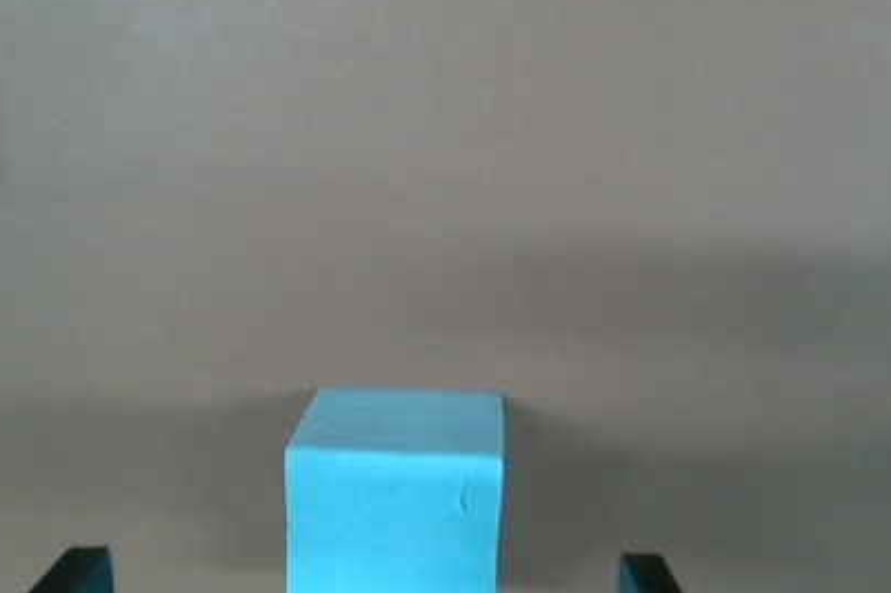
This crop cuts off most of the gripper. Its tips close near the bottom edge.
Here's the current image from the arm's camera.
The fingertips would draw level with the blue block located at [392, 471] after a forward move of 7 centimeters.
